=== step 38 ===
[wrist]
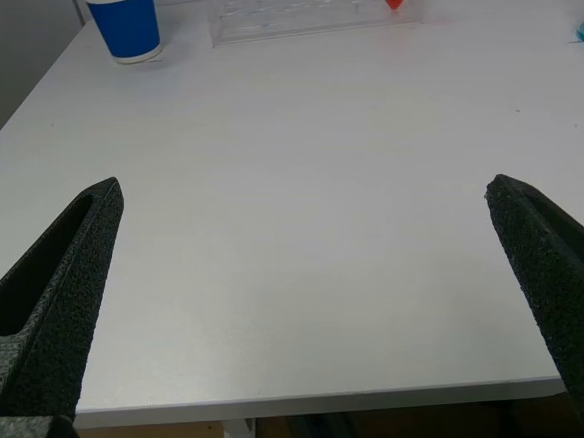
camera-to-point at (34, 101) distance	18.3 inches.
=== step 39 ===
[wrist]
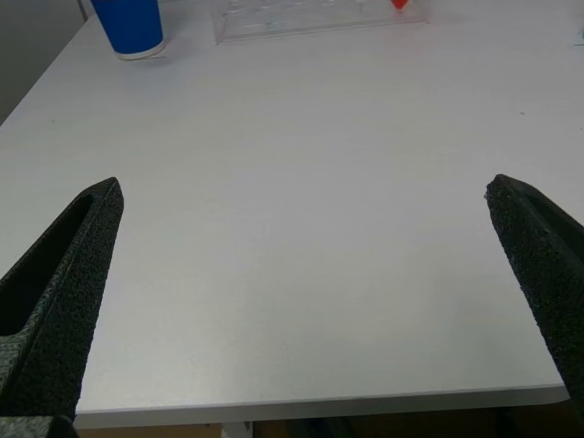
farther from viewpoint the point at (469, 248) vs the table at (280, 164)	The table at (280, 164).
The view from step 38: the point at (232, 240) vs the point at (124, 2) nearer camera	The point at (232, 240).
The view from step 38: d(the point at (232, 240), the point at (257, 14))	13.1 inches.
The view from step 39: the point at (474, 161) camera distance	12.7 inches.
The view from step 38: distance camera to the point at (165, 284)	10.8 inches.
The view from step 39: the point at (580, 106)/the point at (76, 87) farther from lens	The point at (76, 87).
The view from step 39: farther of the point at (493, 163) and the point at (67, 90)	The point at (67, 90).
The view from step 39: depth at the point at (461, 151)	13.0 inches.
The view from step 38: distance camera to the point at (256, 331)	9.6 inches.
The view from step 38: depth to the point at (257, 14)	20.3 inches.
